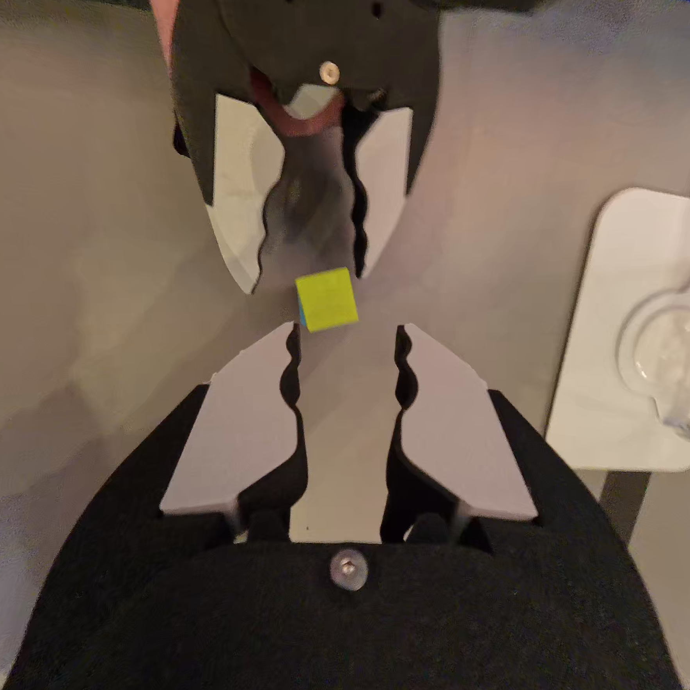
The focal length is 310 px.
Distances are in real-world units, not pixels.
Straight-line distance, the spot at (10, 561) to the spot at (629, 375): 0.495 m.
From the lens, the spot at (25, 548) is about 0.225 m away.
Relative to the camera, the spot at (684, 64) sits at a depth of 0.228 m.
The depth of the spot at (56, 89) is 0.186 m.
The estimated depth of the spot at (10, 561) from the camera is 0.225 m.
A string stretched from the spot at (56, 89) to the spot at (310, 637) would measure 0.285 m.
